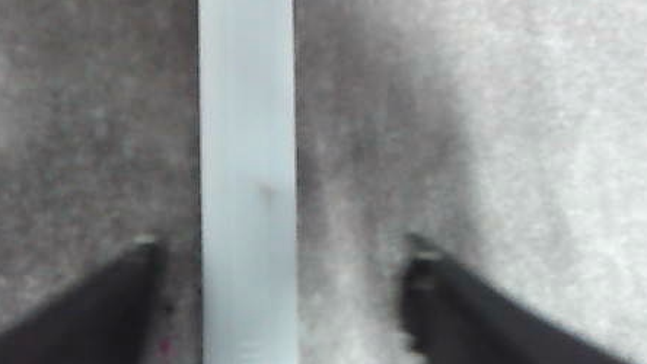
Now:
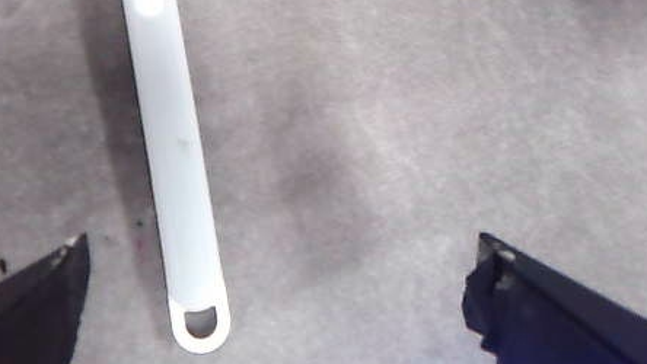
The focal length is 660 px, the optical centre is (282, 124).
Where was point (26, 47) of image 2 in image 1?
out of view
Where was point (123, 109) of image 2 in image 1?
[170, 104]
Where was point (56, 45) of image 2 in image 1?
out of view
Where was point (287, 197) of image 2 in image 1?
hidden
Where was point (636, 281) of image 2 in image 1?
out of view
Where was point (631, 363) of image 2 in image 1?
on the gripper
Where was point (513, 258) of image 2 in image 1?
on the gripper
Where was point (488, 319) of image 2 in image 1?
on the gripper
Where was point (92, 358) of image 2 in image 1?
on the gripper
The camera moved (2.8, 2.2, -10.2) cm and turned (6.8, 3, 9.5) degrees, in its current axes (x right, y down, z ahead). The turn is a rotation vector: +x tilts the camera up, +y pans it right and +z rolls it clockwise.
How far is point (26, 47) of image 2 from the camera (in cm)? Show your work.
Match in image 1: out of view, so can't triangulate
Depth by eye ≈ 23.7 cm
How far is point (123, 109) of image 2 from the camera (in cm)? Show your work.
Match in image 1: (170, 104)
Lens distortion: small
With the camera's turn undone = (170, 104) rotated by (-6.8, -3, -9.5) degrees = (138, 204)
Shift in y = 204 - 109 = 95 px
Pixels from centre = 204 - 124 = 80 px
Depth = (focal length · move down - pixels from centre · move ahead) / shift = (660 · 2.2 - 80 · (-10.2)) / 95 = (1452 - (-816)) / 95 = 2268 / 95 = 23.9 cm
